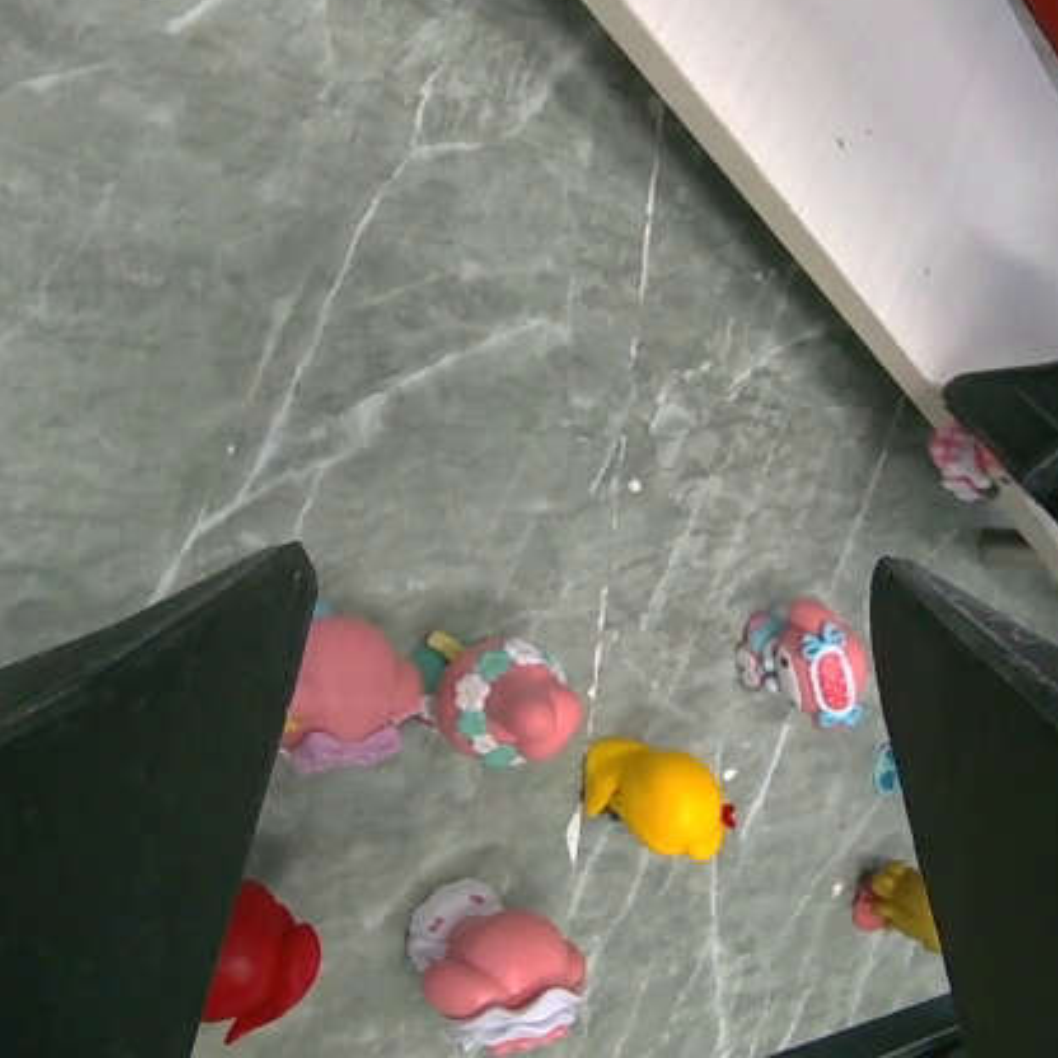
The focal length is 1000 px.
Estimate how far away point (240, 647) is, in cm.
12.5
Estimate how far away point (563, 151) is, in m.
0.390
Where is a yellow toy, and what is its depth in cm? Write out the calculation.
Location: (659, 792)
Edges: (587, 757), (722, 832)
Size in pixels = √((722 − 587)² + (832 − 757)²) = 154 px
Actual size ≈ 6.1 cm
Distance = focal length × actual size ÷ size in pixels = 1000 × 6.1 ÷ 154 = 39.6 cm
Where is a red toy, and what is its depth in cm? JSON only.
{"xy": [268, 962], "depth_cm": 26.5}
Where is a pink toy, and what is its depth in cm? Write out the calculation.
Location: (799, 652)
Edges: (746, 625), (861, 687)
Size in pixels = √((861 − 746)² + (687 − 625)²) = 131 px
Actual size ≈ 5.9 cm
Distance = focal length × actual size ÷ size in pixels = 1000 × 5.9 ÷ 131 = 45.0 cm
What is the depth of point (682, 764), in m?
0.372
